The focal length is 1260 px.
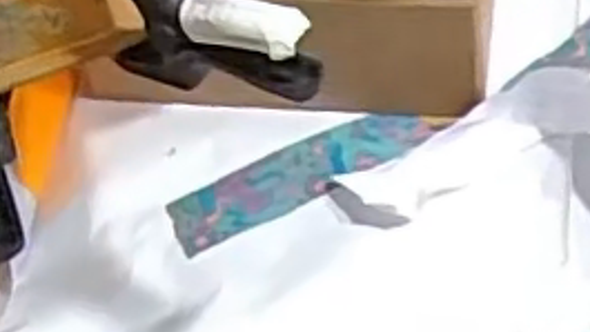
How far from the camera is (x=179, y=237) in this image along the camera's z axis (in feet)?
2.175

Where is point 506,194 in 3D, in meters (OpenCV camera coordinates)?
(0.109, 0.015, 0.641)

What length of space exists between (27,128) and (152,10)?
257 millimetres

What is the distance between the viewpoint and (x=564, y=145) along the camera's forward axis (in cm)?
64.6

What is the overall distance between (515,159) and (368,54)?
0.095 meters

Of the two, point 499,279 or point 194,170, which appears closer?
point 499,279

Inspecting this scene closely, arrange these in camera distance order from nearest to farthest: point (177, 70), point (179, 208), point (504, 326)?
point (177, 70)
point (504, 326)
point (179, 208)

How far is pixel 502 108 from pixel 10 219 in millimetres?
289

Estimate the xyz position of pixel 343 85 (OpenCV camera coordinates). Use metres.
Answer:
(0.026, -0.042, 0.663)

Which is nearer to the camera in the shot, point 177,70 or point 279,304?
point 177,70

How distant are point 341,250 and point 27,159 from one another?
18.4 centimetres

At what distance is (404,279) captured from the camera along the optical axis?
62.5cm

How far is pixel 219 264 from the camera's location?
64.7 centimetres

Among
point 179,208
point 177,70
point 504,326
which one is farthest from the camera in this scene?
point 179,208

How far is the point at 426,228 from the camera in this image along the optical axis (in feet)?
2.084

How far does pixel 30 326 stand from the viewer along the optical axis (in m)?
0.638

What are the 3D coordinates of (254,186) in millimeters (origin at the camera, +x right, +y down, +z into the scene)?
(-21, 11, 673)

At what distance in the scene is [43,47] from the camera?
0.507m

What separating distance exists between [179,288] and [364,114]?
0.137m

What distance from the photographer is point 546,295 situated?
610mm

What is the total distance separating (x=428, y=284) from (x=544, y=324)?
0.060 m

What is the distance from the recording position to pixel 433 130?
67.0 cm

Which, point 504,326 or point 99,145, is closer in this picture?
point 504,326
